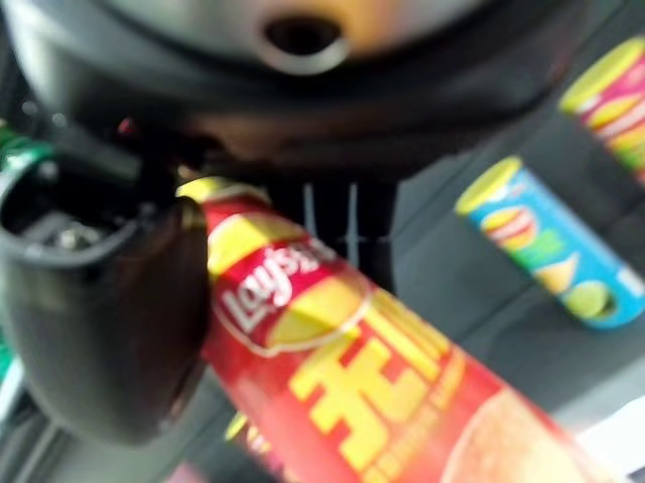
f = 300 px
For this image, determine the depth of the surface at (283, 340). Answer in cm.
7.0 cm from the camera.

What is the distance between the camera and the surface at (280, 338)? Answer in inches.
Close to 2.8 in.

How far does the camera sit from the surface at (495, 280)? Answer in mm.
The surface at (495, 280) sits about 462 mm away.

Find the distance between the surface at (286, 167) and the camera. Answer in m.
Its depth is about 0.075 m.

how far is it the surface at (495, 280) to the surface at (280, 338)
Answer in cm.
Best guess: 47.8 cm.

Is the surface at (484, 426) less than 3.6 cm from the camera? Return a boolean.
False

